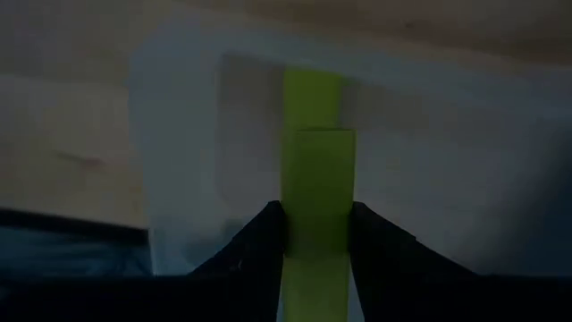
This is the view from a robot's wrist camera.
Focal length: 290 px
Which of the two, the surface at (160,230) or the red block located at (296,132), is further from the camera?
I can't answer that: there isn't a red block in the photo.

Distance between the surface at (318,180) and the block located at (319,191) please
Around 0.4 centimetres.

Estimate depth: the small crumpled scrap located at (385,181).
I can't tell, because I don't see any small crumpled scrap.

